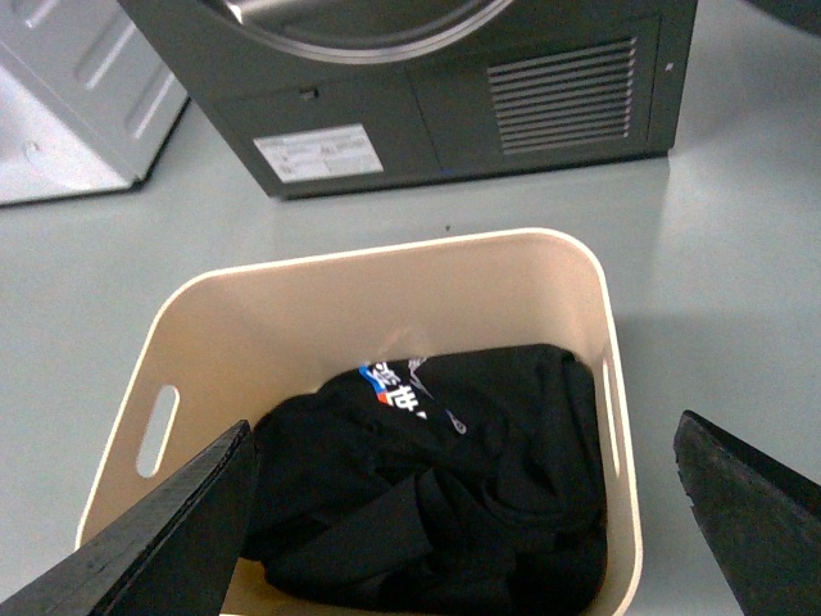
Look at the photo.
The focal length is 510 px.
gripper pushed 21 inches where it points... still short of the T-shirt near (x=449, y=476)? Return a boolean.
false
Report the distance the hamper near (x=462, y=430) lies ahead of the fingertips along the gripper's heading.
11.1 inches
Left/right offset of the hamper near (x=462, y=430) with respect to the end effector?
right: 1.5 inches
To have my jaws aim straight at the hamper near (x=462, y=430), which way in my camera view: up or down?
down
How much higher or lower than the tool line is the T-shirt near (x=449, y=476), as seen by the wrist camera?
down: 10.8 inches
